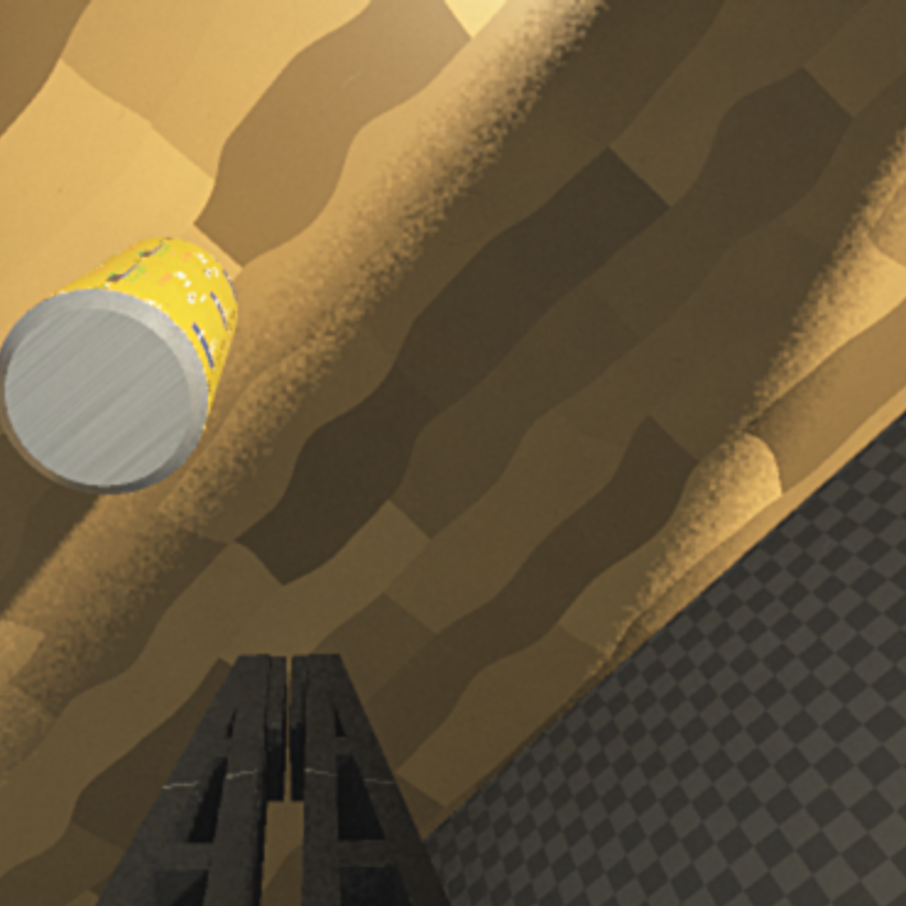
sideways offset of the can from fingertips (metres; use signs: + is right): -0.044
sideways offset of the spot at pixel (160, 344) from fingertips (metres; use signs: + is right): -0.034
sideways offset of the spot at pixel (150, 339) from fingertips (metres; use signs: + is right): -0.036
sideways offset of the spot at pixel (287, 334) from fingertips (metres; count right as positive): -0.008
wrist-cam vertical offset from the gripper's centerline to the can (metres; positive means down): -0.023
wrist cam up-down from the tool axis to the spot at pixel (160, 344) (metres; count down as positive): -0.028
